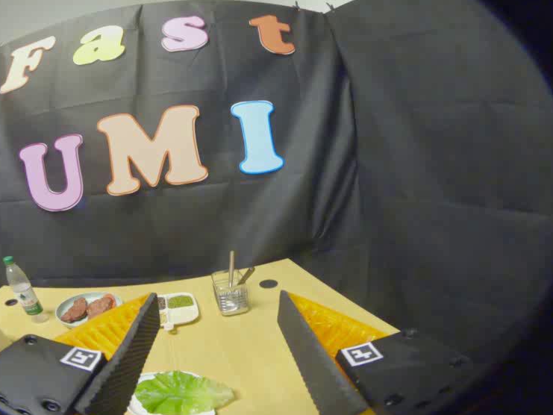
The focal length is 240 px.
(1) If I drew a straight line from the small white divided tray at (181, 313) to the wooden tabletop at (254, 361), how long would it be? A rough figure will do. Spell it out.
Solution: Ten inches
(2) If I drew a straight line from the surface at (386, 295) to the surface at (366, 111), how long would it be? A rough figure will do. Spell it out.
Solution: Thirty-three inches
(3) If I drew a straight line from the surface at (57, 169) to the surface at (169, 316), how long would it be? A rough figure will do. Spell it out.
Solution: Twenty-eight inches
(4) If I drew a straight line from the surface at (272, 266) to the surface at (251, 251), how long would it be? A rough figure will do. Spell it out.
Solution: Four inches
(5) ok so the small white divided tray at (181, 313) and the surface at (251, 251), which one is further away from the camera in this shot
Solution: The surface at (251, 251)
